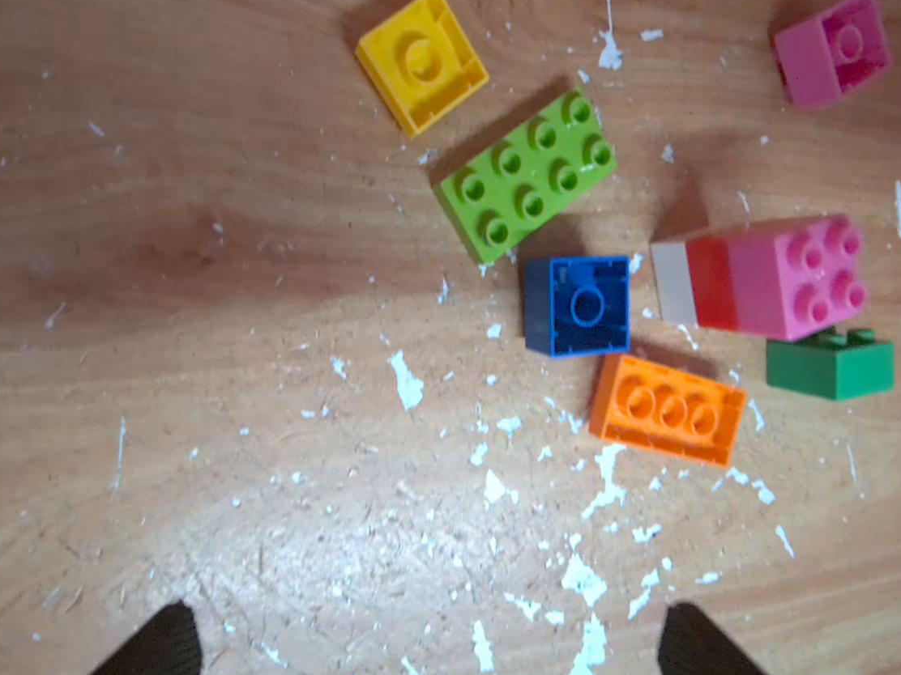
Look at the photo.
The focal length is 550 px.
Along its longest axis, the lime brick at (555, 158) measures 0.066 m.
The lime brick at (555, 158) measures 0.032 m across.
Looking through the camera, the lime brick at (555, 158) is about 0.195 m away.
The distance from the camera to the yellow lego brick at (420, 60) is 0.180 m.
